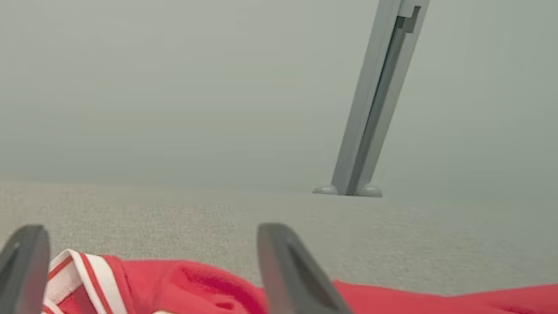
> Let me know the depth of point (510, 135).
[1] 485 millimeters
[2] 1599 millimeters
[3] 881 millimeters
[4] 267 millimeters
3
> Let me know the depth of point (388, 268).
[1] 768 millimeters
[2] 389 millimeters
2
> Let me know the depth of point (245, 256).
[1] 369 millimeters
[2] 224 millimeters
1
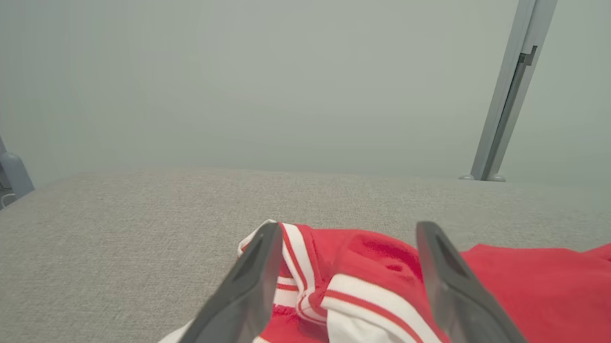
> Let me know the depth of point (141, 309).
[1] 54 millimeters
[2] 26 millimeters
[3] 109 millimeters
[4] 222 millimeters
4
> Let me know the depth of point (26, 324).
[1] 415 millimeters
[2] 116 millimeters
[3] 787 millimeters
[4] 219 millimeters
4
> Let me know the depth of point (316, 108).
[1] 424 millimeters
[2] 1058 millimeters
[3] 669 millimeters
3
